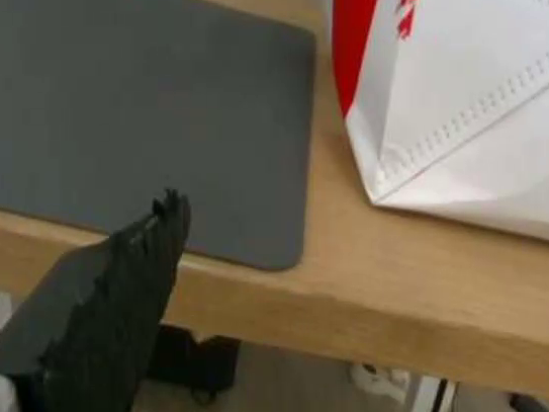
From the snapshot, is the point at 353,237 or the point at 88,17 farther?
the point at 88,17

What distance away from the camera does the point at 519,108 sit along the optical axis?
0.22m

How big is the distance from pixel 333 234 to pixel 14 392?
6.15 inches

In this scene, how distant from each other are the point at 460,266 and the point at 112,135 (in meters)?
0.18

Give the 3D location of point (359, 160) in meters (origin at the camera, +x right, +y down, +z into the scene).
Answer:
(0.044, -0.018, 0.254)

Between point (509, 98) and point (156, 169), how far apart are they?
0.17 metres

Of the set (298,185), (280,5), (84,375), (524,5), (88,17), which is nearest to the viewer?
(84,375)

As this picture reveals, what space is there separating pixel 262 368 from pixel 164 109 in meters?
1.03

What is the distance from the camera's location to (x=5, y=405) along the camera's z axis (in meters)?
0.08

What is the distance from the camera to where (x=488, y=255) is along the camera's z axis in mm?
225

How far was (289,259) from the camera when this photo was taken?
0.20m

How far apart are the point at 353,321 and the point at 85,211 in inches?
4.37

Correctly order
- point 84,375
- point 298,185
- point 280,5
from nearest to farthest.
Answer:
point 84,375
point 298,185
point 280,5

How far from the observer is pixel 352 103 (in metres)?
0.26

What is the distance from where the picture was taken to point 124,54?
36.0 centimetres

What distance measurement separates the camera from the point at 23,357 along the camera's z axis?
0.268 ft

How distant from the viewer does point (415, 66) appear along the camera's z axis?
0.745 ft

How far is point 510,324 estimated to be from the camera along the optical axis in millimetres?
184

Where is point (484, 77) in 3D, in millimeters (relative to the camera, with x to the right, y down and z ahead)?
(99, -46, 222)

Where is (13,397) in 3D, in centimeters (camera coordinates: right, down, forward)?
(-3.7, 2.1, 7.8)

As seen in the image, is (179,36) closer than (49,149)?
No

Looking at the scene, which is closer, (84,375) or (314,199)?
(84,375)

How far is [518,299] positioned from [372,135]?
0.09 metres
